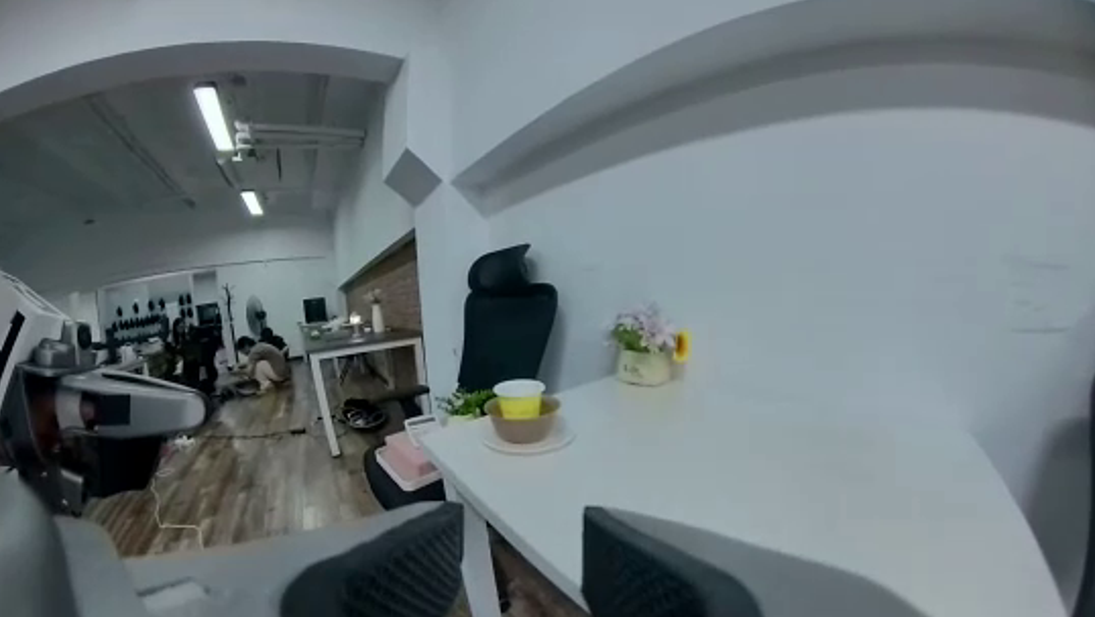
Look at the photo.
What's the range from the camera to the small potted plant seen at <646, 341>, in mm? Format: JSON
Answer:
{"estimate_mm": 635}
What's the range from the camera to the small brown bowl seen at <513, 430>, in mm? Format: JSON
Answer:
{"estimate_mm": 429}
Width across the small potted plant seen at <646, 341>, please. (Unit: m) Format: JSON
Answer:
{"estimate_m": 0.171}
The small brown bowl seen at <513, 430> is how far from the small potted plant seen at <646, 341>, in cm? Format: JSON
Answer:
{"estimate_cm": 37.1}
